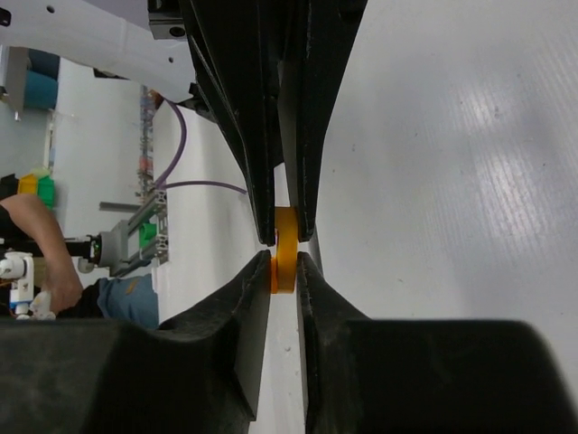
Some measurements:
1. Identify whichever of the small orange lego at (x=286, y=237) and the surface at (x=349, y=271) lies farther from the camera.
surface at (x=349, y=271)
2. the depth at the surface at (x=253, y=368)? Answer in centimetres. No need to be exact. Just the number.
9
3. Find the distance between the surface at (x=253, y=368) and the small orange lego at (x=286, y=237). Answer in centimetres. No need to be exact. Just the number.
5
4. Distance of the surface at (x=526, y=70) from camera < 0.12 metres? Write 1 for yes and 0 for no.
0
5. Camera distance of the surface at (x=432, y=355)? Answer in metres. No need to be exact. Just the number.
0.03
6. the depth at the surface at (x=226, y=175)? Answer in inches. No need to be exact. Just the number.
27
